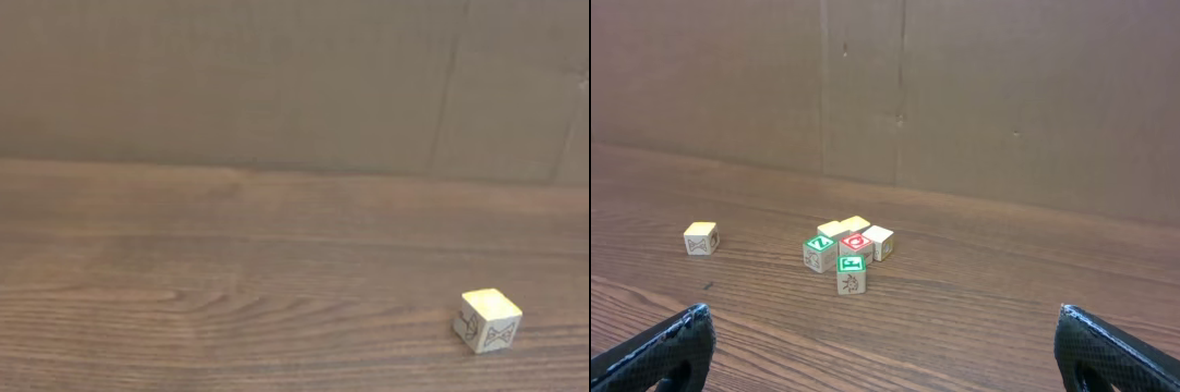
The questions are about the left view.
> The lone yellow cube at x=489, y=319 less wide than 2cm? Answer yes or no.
No
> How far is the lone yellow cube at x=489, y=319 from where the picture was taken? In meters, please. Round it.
0.33
